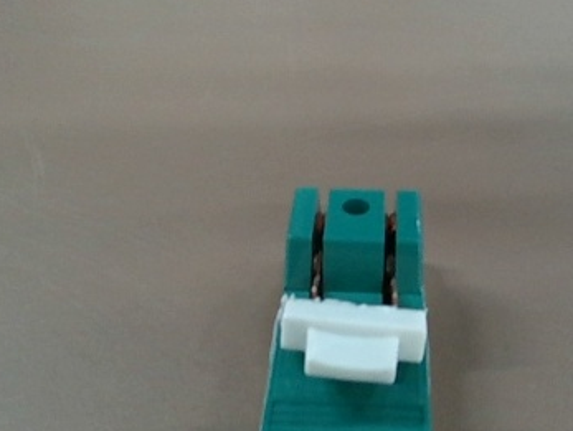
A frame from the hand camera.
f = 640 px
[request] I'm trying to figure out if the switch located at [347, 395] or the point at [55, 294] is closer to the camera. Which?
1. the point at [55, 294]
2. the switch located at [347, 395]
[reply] 2.
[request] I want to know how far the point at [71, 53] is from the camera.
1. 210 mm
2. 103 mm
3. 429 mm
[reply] 3.
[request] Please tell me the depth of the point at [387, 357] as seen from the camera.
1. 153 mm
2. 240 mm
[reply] 1.
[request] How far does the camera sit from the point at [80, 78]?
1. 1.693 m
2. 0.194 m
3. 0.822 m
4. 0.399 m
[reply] 4.
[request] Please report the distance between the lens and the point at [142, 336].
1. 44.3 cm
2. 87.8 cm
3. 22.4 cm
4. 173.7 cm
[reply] 3.
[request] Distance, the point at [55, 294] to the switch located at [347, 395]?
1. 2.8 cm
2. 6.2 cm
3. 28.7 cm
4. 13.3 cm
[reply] 4.
